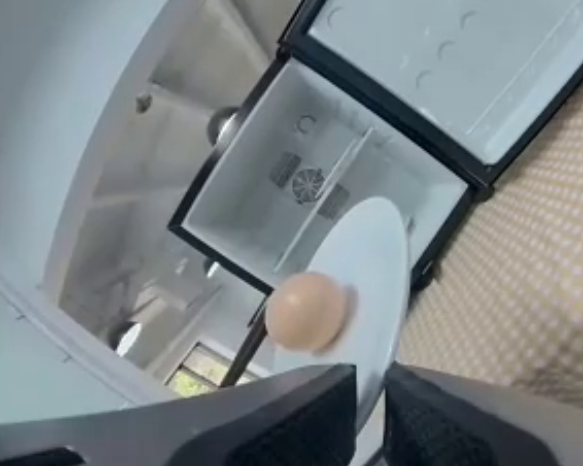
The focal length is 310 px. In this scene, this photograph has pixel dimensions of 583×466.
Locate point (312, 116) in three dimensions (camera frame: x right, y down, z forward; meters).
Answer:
(0.043, -0.285, 0.734)

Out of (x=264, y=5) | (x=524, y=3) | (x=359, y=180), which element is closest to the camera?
(x=524, y=3)

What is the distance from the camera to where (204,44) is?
374.0cm

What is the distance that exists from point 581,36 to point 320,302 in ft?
1.813

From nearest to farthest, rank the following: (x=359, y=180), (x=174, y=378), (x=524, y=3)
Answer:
(x=524, y=3) → (x=359, y=180) → (x=174, y=378)

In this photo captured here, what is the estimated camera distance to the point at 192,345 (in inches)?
207.77

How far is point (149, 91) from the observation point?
2927mm

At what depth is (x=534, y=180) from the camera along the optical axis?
39.1 cm

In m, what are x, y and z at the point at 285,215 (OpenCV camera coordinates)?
(-0.016, -0.044, 0.789)

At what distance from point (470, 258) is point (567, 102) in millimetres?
340

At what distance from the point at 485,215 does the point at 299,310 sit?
488 millimetres

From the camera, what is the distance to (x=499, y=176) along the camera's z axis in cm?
46.3

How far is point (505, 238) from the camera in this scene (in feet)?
1.319

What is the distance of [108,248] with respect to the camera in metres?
4.198

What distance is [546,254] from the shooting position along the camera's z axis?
11.83 inches

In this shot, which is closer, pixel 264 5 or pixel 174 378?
pixel 264 5

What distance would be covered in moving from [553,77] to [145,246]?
5.183 metres

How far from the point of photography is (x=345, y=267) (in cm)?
17.5

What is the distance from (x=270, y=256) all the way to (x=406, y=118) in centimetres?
42.0

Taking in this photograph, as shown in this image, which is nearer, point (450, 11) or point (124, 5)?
point (450, 11)

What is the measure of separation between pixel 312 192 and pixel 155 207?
427.7 cm

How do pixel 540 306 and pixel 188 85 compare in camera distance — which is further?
pixel 188 85

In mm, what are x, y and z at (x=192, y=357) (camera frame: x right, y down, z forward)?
(-1770, 2151, 5350)
